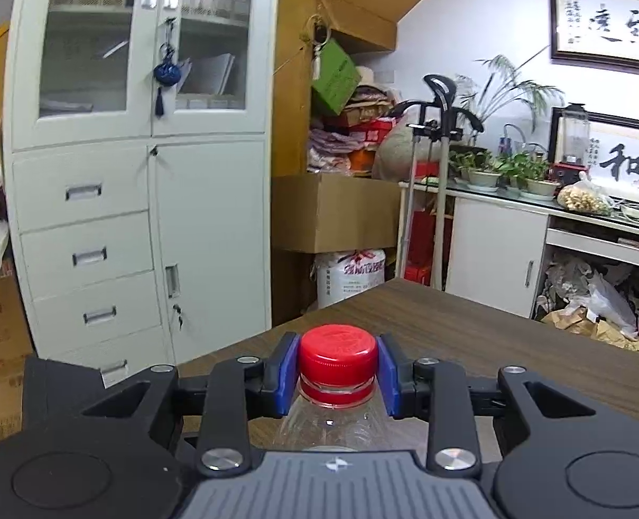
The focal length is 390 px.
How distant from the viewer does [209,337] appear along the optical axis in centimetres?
120.1

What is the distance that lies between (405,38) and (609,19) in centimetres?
122.2

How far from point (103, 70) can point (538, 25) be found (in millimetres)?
1922

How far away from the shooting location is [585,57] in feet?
4.491

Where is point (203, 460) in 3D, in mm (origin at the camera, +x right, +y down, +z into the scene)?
(-20, 34, 59)

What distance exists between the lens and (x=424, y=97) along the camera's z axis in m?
2.057

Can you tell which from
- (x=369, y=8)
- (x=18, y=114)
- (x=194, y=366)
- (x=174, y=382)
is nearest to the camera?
(x=174, y=382)

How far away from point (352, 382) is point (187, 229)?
1024mm

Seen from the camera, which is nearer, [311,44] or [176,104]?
[176,104]

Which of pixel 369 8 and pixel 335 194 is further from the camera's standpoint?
pixel 369 8

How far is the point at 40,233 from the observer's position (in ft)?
2.521

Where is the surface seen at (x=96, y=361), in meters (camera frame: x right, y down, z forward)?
(-0.620, 0.283, 0.939)

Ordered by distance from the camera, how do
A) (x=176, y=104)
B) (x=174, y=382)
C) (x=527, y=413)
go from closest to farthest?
(x=527, y=413) → (x=174, y=382) → (x=176, y=104)

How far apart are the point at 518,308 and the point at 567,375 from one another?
3.626ft

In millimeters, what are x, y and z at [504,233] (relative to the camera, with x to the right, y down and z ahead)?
(698, -98, 1373)

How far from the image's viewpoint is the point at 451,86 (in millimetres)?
1273

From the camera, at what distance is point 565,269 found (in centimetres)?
131.0

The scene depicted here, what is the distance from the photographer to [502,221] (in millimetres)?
1374

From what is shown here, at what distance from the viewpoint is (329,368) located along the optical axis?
0.121 meters

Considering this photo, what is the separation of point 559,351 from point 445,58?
1976 millimetres

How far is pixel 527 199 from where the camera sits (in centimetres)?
135.5

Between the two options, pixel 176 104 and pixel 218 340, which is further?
pixel 218 340

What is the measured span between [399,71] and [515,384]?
2.403 metres
